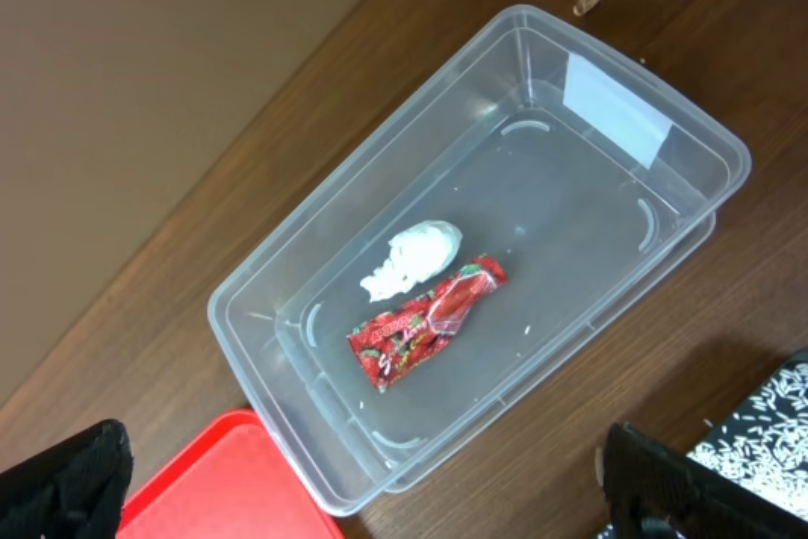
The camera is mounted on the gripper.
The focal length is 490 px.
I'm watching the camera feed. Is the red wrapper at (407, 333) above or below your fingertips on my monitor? The red wrapper at (407, 333) appears above the fingertips in the frame.
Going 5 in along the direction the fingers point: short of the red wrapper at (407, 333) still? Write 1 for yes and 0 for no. 1
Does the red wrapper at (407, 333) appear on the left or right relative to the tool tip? That's right.
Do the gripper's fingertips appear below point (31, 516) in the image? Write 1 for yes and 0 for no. 0.
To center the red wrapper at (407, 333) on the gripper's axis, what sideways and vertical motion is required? The gripper should go 1.3 in right and 5.6 in down.
